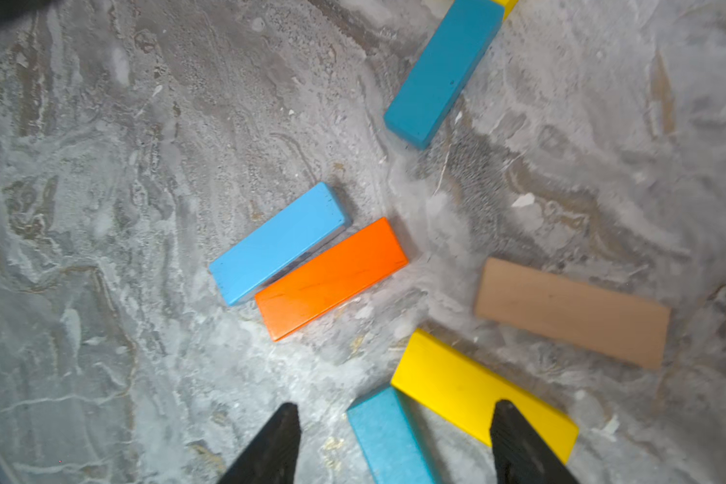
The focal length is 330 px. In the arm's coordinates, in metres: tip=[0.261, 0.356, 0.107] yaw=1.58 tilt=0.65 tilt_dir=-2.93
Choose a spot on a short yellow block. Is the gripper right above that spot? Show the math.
Short yellow block: at (438, 376)
Spot straight below the gripper: (424, 366)
Error right in the picture ≈ 0.007 m
Error up in the picture ≈ -0.004 m
Picture right, in the arm's axes = (cos(yaw), sin(yaw)) = (cos(1.58), sin(1.58)) = (-0.009, 1.000)
Picture up, in the arm's axes = (-sin(yaw), cos(yaw)) = (-1.000, -0.009)
Move = error right · picture right + error up · picture up = 0.007 · (-0.009, 1.000) + (-0.004) · (-1.000, -0.009) = (0.004, 0.007) m
Target = tip + move = (0.261, 0.356) + (0.004, 0.007) = (0.265, 0.363) m
Length of the move = √(0.004² + 0.007²) = 0.008 m
Lined up (within 0.02 m)? 0.008 < 0.02, so yes
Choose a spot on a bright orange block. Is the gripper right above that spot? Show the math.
Bright orange block: at (366, 258)
Spot straight below the gripper: (424, 366)
Error right in the picture ≈ -0.033 m
Error up in the picture ≈ 0.053 m
Picture right, in the arm's axes = (cos(yaw), sin(yaw)) = (cos(1.58), sin(1.58)) = (-0.009, 1.000)
Picture up, in the arm's axes = (-sin(yaw), cos(yaw)) = (-1.000, -0.009)
Move = error right · picture right + error up · picture up = -0.033 · (-0.009, 1.000) + 0.053 · (-1.000, -0.009) = (-0.053, -0.033) m
Target = tip + move = (0.261, 0.356) + (-0.053, -0.033) = (0.208, 0.323) m
Length of the move = √((-0.053)² + (-0.033)²) = 0.062 m
Lined up (within 0.02 m)? 0.062 ≥ 0.02, so no
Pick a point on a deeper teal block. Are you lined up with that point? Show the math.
Deeper teal block: at (448, 62)
Spot straight below the gripper: (424, 366)
Error right in the picture ≈ 0.015 m
Error up in the picture ≈ 0.162 m
Picture right, in the arm's axes = (cos(yaw), sin(yaw)) = (cos(1.58), sin(1.58)) = (-0.009, 1.000)
Picture up, in the arm's axes = (-sin(yaw), cos(yaw)) = (-1.000, -0.009)
Move = error right · picture right + error up · picture up = 0.015 · (-0.009, 1.000) + 0.162 · (-1.000, -0.009) = (-0.162, 0.014) m
Target = tip + move = (0.261, 0.356) + (-0.162, 0.014) = (0.099, 0.370) m
Length of the move = √((-0.162)² + 0.014²) = 0.163 m
Lined up (within 0.02 m)? 0.163 ≥ 0.02, so no
